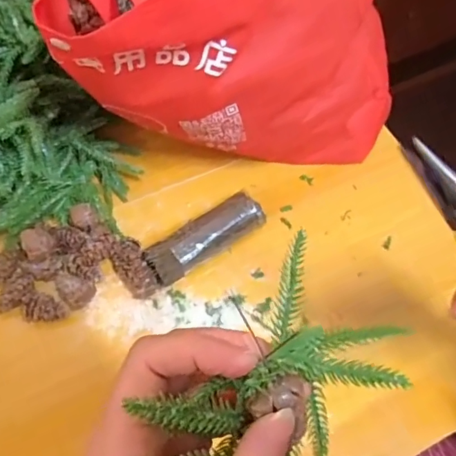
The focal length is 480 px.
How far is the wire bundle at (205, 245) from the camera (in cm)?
41.8
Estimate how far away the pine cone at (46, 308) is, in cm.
39.2
